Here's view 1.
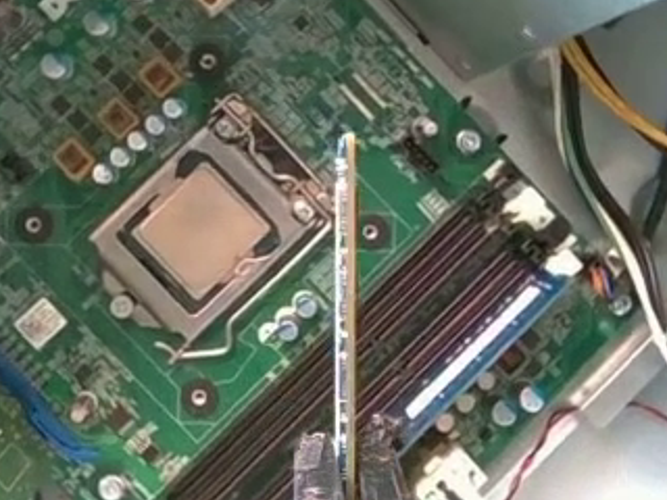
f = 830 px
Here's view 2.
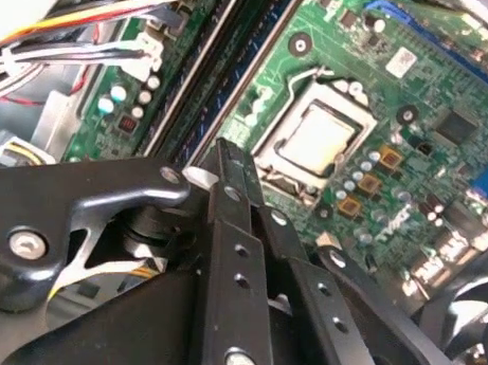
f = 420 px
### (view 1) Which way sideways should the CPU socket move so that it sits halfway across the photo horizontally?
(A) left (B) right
(B)

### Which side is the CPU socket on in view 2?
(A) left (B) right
(B)

